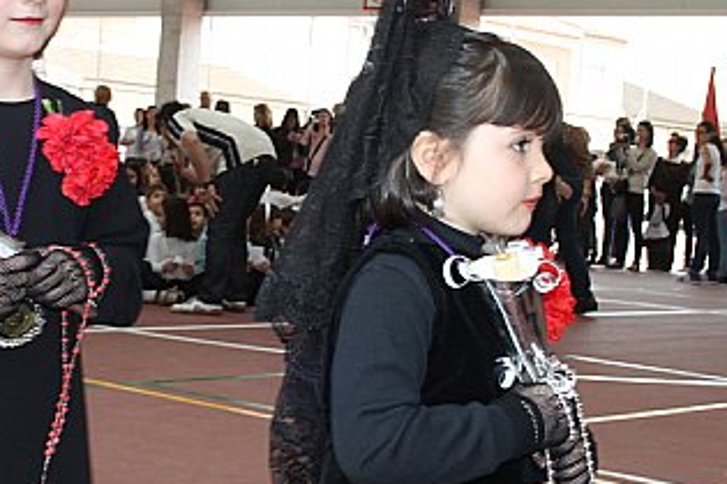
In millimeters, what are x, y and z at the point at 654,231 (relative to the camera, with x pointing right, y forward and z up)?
(3201, 19266, 116)

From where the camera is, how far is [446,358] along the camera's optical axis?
2.16 meters

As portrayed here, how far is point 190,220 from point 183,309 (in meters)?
0.62

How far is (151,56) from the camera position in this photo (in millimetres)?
34656

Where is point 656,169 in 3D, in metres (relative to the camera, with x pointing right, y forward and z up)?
(3.21, 19.18, 0.80)

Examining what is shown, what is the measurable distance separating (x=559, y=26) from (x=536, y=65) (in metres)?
36.8

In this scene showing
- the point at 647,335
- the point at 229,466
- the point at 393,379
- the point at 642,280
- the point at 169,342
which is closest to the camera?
the point at 393,379

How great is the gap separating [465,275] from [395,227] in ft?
0.52

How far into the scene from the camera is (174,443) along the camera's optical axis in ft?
19.0

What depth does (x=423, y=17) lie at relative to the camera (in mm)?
2304

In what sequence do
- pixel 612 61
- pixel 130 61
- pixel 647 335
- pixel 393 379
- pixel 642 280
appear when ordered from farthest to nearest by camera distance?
pixel 612 61 → pixel 130 61 → pixel 642 280 → pixel 647 335 → pixel 393 379

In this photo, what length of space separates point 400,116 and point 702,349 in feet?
27.6

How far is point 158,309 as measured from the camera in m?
11.0

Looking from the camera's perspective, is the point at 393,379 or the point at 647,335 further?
the point at 647,335

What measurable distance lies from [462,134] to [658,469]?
3990 mm

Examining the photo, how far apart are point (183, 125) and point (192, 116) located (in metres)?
0.08

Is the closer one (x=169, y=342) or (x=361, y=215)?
(x=361, y=215)

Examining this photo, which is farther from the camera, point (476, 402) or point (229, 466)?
point (229, 466)

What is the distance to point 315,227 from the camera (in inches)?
91.7

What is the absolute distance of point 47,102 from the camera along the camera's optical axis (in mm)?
2461

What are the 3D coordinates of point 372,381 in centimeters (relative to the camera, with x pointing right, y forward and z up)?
(1, 207, -17)

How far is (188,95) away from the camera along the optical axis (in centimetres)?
2296

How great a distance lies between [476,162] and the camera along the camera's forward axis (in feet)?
7.24
